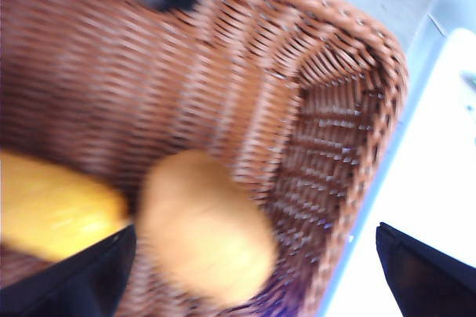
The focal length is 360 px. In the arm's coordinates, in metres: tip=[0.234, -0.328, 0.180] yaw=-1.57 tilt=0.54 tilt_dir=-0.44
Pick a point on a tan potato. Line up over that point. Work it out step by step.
Tan potato: at (205, 226)
Going straight down, the gripper lands at: (223, 226)
Offset right in the picture ≈ -0.011 m
Offset up in the picture ≈ 0.000 m
Picture right, in the arm's axes = (cos(yaw), sin(yaw)) = (cos(-1.57), sin(-1.57)) = (0.001, -1.000)
Picture up, in the arm's axes = (-sin(yaw), cos(yaw)) = (1.000, 0.001)
Move = offset right * picture right + offset up * picture up = -0.011 * (0.001, -1.000) + 0.000 * (1.000, 0.001) = (0.000, 0.011) m
New position = tip + move = (0.234, -0.328) + (0.000, 0.011) = (0.234, -0.317) m
Length of the move = sqrt(0.000^2 + 0.011^2) = 0.011 m
Already lined up (within 0.02 m)? 0.011 < 0.02, so yes
